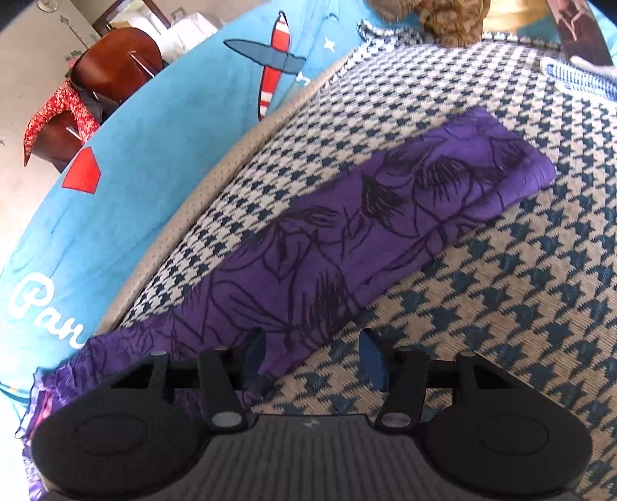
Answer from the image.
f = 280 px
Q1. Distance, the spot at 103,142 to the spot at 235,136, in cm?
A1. Measured in 3D, the distance from the spot at 103,142 to the spot at 235,136 is 17.8 centimetres.

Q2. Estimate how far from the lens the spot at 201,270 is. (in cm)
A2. The spot at 201,270 lies at roughly 25.4 centimetres from the camera.

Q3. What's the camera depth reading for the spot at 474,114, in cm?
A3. The spot at 474,114 lies at roughly 19.7 centimetres from the camera.

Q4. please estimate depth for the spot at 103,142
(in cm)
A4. From the lens, the spot at 103,142 is about 26.2 centimetres away.

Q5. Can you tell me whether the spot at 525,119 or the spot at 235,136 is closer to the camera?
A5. Checking the spot at 525,119 against the spot at 235,136, the one with less depth is the spot at 525,119.

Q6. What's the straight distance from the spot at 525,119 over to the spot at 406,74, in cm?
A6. The 3D distance between the spot at 525,119 and the spot at 406,74 comes to 17.2 centimetres.

